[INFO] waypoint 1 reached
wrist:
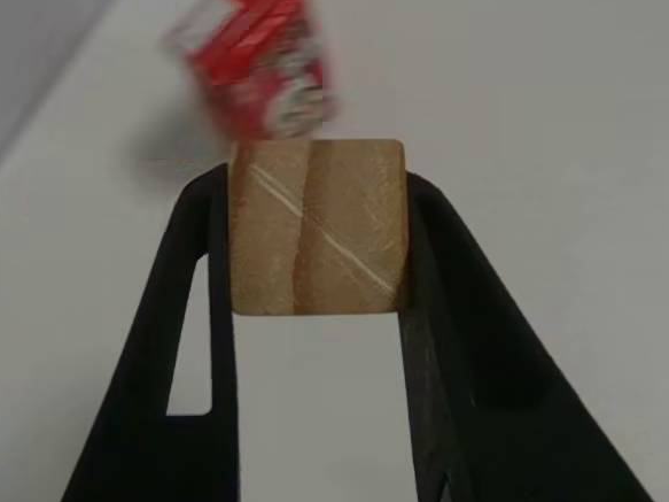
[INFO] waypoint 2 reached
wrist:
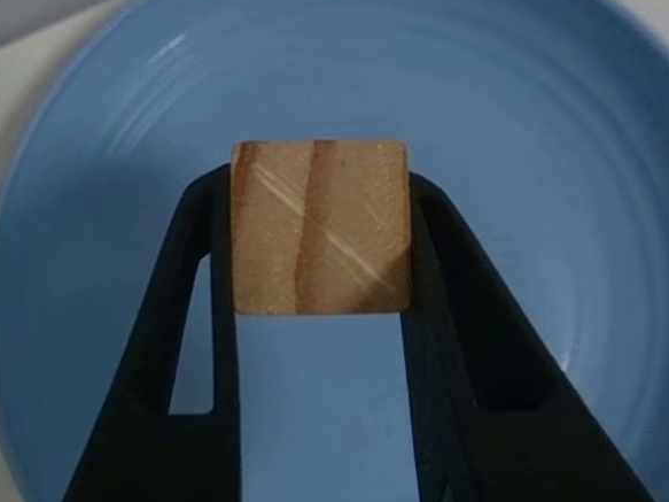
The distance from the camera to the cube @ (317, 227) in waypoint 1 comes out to 90mm.
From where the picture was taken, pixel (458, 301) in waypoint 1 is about 85mm away.
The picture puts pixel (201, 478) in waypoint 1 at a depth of 62mm.
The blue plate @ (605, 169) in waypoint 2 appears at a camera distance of 211mm.
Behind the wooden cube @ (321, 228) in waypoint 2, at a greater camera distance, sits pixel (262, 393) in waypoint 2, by 103mm.
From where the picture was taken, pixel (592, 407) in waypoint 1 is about 288mm away.
